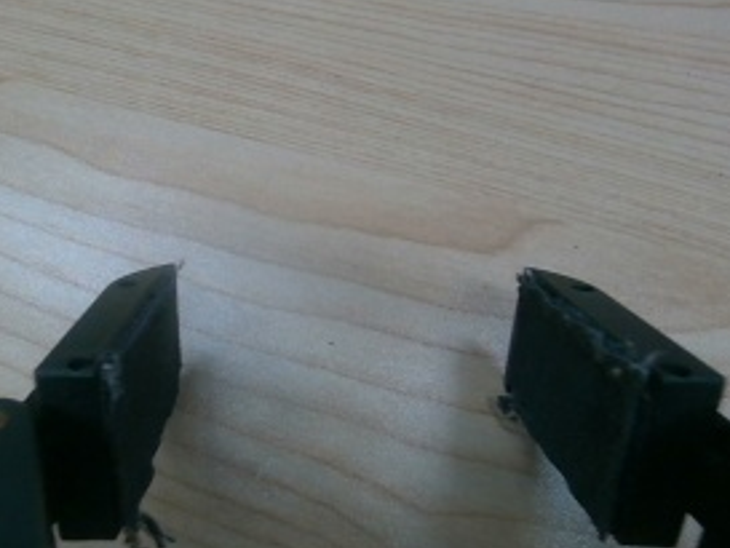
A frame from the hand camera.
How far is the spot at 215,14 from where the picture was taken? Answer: 15.9 cm
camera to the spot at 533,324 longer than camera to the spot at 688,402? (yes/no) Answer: yes
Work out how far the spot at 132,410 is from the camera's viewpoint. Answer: 6.9 cm
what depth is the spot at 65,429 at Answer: 6.2 cm
